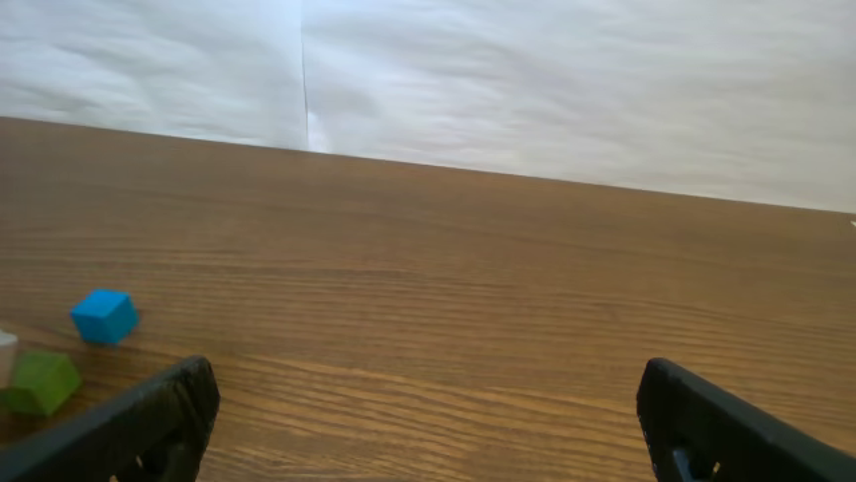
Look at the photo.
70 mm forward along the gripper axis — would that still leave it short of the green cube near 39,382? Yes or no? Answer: yes
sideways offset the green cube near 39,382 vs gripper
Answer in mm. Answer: left: 228
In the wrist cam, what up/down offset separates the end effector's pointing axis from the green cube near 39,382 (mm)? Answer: down: 117
